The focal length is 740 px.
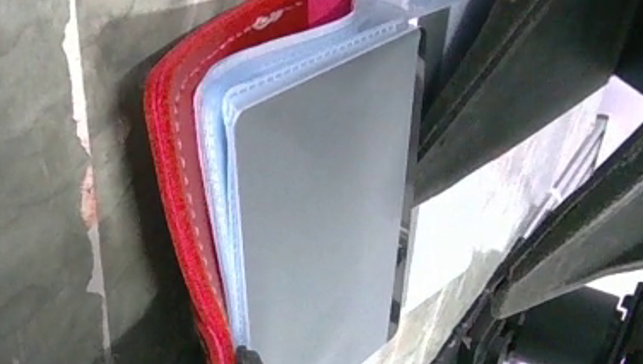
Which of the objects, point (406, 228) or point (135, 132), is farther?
point (406, 228)

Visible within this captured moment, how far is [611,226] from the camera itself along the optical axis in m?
0.154

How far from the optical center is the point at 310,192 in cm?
14.6

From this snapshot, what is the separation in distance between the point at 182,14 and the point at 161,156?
24mm

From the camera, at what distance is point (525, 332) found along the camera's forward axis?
48.1 cm

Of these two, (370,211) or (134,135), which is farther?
(370,211)

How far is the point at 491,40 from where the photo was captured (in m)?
0.169

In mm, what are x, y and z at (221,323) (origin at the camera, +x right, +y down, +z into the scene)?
(-17, 24, 124)

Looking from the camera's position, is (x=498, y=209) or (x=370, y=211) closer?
(x=370, y=211)

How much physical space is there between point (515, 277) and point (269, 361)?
0.054 meters

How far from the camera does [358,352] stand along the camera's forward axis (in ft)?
0.623

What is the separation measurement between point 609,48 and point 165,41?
12.5 centimetres

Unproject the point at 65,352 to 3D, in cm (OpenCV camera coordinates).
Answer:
(-4.2, 2.8, 11.6)

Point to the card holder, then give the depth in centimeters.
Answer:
(173,149), 11.3 centimeters

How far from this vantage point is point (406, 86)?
0.164m

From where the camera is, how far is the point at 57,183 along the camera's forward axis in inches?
4.15

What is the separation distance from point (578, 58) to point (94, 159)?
0.127 m

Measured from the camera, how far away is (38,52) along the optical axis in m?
0.096
